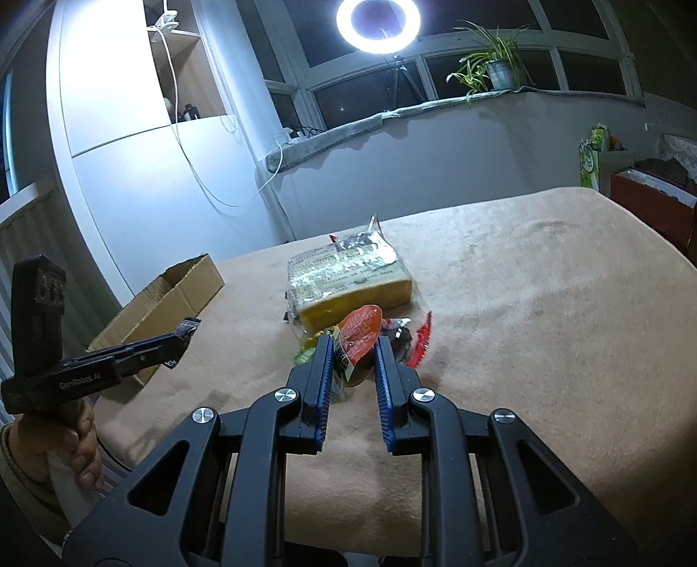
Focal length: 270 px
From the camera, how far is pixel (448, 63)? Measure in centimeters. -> 105.4 centimeters
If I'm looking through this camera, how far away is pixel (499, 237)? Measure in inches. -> 11.1 inches
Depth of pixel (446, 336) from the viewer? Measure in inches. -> 7.5 inches
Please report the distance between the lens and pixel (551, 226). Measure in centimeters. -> 25.8 centimeters
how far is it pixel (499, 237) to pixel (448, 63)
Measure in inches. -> 55.3 inches
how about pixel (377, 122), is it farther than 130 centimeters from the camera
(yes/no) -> no
